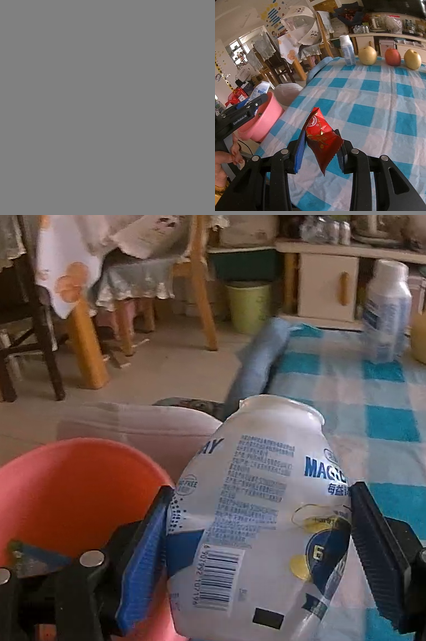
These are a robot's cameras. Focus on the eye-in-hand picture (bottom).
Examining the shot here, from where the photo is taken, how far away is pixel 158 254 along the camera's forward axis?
4.078 ft

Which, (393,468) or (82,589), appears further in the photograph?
(393,468)

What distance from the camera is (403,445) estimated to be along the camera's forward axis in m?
0.285

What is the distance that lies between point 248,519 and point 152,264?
4.381ft

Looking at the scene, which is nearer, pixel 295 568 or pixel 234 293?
pixel 295 568

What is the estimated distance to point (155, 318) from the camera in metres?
1.856

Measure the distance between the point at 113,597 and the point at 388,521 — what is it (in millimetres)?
77

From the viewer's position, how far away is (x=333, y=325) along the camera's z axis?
1344 millimetres

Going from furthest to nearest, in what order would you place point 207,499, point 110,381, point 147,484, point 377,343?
point 110,381 > point 377,343 > point 147,484 > point 207,499

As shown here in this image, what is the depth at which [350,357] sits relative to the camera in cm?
42.7

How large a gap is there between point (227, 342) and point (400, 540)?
152.1 centimetres

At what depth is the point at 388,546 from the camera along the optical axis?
76mm

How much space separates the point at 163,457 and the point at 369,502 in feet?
0.882

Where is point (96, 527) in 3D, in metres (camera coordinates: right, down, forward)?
(-0.113, 0.094, 0.302)

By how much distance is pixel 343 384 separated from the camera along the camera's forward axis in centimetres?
37.9

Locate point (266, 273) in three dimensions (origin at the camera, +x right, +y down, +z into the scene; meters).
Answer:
(0.222, -0.680, 1.378)

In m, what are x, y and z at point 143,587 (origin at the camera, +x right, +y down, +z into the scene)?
(-0.020, 0.043, 0.084)

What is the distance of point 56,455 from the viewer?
269mm

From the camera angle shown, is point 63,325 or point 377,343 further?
point 63,325

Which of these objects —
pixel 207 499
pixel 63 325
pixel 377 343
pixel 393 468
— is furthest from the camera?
pixel 63 325

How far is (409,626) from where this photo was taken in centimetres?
5.9

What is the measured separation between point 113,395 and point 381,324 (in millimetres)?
1106

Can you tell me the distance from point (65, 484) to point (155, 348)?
54.31 inches
